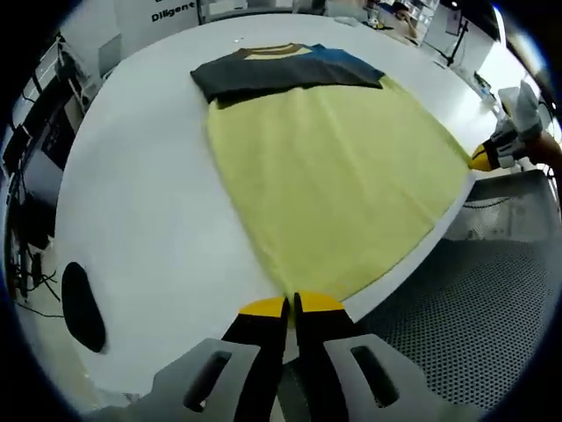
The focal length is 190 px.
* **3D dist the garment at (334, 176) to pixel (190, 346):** 19.2 cm
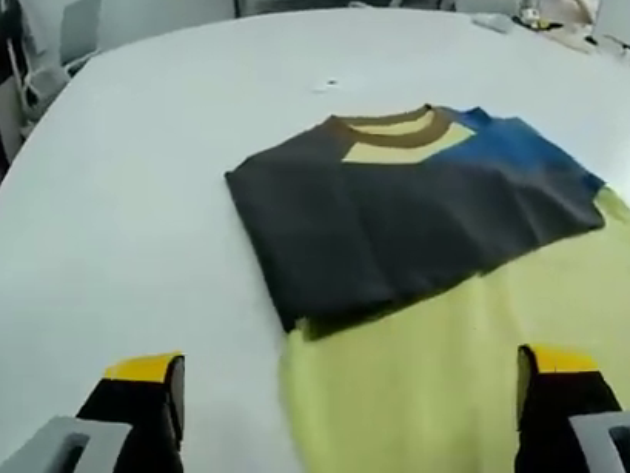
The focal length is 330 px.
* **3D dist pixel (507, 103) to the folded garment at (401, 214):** 29.9 cm
